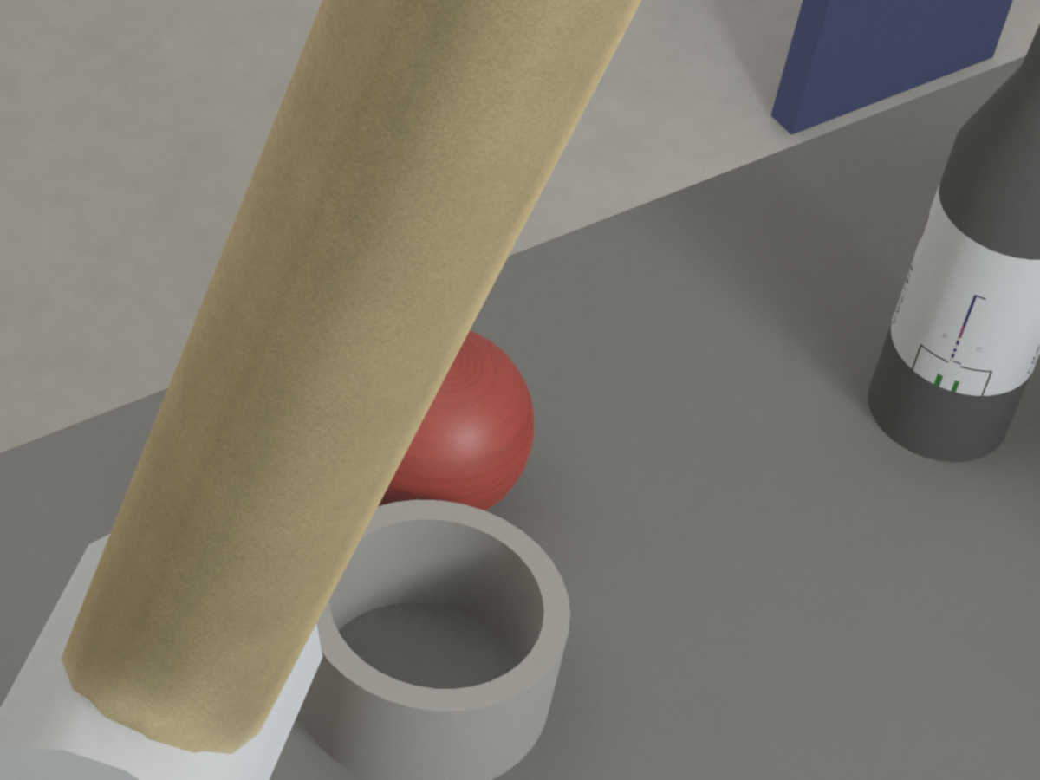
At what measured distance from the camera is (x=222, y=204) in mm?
2317

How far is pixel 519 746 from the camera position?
0.91 m

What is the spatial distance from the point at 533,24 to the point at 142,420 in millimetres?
535

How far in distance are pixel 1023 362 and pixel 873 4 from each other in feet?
4.77

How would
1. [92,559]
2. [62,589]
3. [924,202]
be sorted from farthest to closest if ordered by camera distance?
[924,202]
[62,589]
[92,559]

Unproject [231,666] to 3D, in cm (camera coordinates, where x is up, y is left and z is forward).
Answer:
(-7.2, 7.5, 66.9)

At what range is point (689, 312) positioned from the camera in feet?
3.59

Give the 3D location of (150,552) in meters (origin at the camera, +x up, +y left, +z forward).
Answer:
(-0.041, 0.093, 0.649)

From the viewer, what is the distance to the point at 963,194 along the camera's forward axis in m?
0.97

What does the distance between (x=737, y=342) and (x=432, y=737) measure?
10.80 inches

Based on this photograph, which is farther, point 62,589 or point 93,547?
point 62,589

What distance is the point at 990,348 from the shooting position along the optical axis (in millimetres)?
1006

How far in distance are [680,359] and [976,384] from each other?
0.13 metres

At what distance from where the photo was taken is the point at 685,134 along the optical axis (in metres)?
2.48

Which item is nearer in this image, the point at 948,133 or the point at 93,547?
the point at 93,547

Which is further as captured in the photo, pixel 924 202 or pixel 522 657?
pixel 924 202

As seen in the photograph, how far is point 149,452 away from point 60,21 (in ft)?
6.19

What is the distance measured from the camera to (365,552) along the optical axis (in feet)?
3.04

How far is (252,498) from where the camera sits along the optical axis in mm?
615

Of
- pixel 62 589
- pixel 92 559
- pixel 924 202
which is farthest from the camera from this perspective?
pixel 924 202

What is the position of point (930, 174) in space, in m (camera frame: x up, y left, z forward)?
(0.099, -0.188, 1.179)

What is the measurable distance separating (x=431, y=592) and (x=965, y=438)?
23.7 cm

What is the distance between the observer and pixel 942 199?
98.5 centimetres
